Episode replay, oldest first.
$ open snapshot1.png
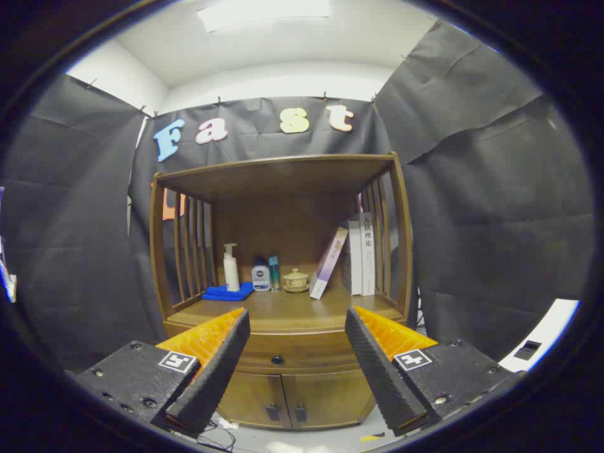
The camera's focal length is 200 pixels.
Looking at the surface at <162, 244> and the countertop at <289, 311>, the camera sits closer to the surface at <162, 244>.
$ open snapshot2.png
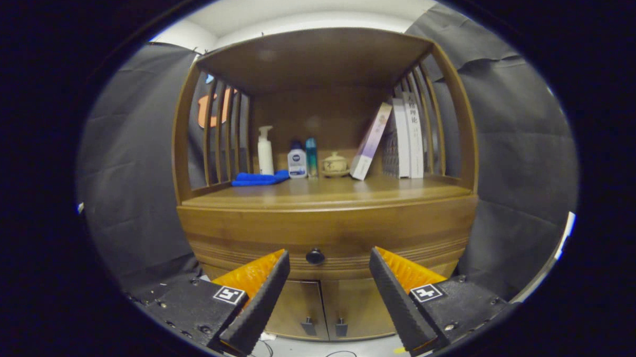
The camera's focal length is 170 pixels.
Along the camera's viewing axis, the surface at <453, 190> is 213 mm out.
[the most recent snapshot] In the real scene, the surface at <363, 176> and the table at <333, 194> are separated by 154 mm, point to point.
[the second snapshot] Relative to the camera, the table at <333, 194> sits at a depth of 277 mm.
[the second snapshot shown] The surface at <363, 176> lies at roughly 400 mm from the camera.
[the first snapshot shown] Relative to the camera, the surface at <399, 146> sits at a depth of 1024 mm.
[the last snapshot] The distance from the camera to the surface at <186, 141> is 260 mm.
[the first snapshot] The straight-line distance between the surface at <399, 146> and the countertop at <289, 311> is 1154 mm.
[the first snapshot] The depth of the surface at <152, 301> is 904 mm.
